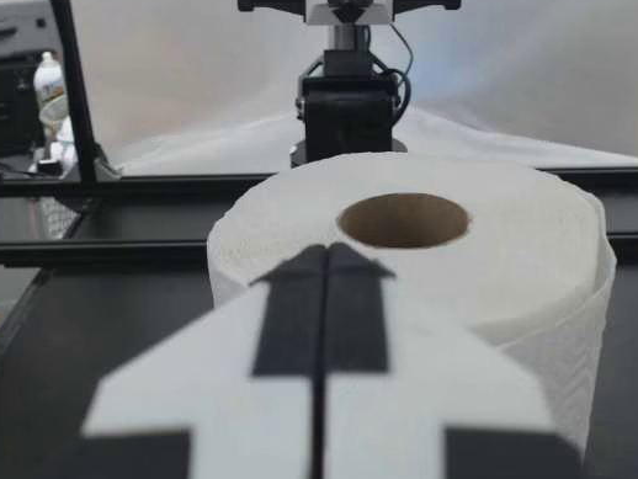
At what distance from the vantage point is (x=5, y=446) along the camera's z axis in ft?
1.849

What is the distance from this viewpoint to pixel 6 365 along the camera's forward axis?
2.156 feet

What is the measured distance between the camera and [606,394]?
23.62 inches

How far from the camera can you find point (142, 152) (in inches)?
42.80

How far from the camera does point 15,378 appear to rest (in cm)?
64.0

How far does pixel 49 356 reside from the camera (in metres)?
0.668

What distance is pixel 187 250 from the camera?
82.3cm

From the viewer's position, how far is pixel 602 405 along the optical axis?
1.925ft
